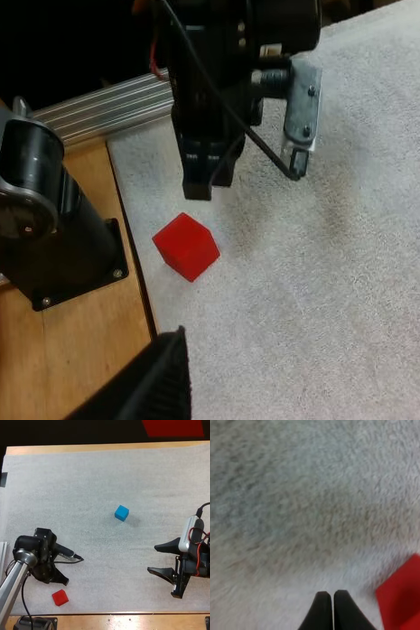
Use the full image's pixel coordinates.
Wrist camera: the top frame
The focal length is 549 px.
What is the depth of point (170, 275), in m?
0.518
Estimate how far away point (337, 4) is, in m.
2.162
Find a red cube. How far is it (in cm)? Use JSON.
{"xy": [186, 247], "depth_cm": 48.6}
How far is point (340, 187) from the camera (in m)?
0.557
